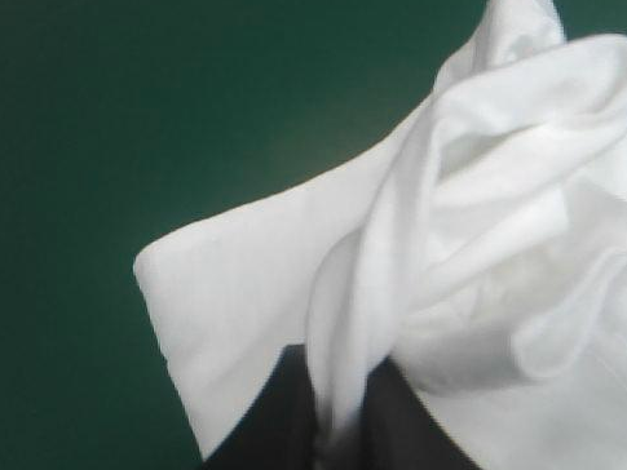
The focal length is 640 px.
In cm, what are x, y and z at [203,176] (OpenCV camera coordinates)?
(-4.1, -2.2, 23.9)

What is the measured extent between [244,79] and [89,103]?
0.248 feet

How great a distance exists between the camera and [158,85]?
25.9 centimetres

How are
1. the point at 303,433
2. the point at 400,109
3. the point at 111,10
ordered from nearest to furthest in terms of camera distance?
the point at 303,433
the point at 400,109
the point at 111,10

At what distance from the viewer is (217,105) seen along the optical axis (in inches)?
9.62

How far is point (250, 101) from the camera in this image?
0.24 m

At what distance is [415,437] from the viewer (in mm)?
86

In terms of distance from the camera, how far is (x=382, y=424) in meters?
0.09

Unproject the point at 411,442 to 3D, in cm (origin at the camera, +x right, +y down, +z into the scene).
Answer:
(1.3, 2.7, 8.4)

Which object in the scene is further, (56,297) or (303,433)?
(56,297)

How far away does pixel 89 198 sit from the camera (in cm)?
26.0

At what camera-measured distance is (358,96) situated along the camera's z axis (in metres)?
0.22

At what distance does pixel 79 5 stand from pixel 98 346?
0.16 m

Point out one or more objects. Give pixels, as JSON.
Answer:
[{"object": "T-shirt", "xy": [533, 331]}]

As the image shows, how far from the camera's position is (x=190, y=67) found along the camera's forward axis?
0.25m

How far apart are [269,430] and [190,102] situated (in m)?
0.18
